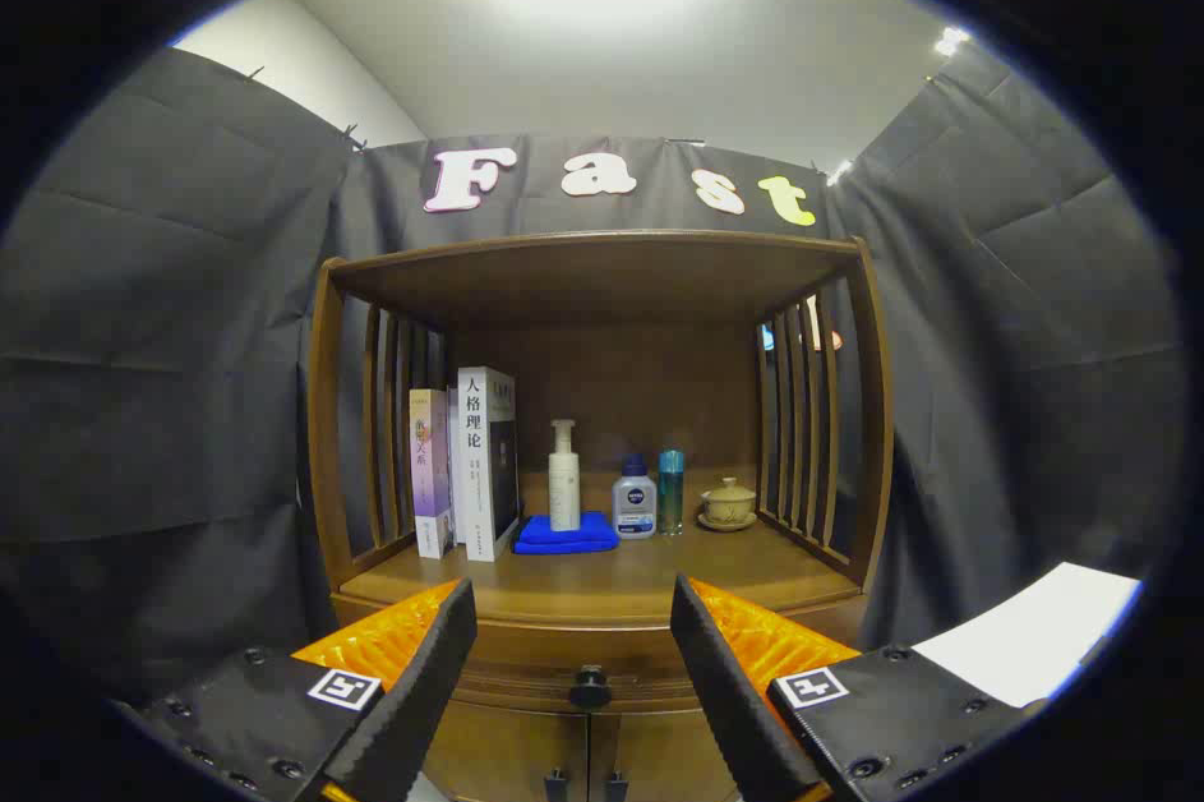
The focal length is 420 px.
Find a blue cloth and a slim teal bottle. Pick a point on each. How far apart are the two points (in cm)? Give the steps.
Blue cloth: pixel (590, 538), depth ≈ 52.8 cm
Slim teal bottle: pixel (669, 476), depth ≈ 57.6 cm
Offset across the image ≈ 14.1 cm
Depth offset = 57.6 − 52.8 = 4.8 cm
Straight-line distance = √(offset across the image² + depth offset²) = √(14.1² + 4.8²) = 14.9 cm
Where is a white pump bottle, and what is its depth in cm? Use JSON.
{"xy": [562, 461], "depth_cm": 58.6}
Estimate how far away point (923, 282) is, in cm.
91.1
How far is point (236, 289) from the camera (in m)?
0.65
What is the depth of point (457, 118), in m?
1.35
